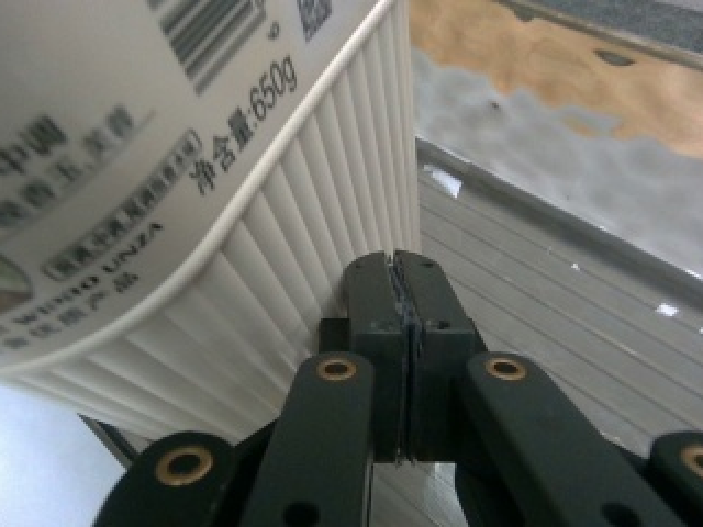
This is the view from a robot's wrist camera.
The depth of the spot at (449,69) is 17.3 cm.
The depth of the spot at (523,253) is 18.0 cm.
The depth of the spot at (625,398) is 15.1 cm.
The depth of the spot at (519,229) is 18.5 cm.
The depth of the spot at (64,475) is 16.1 cm.
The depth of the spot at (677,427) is 14.5 cm.
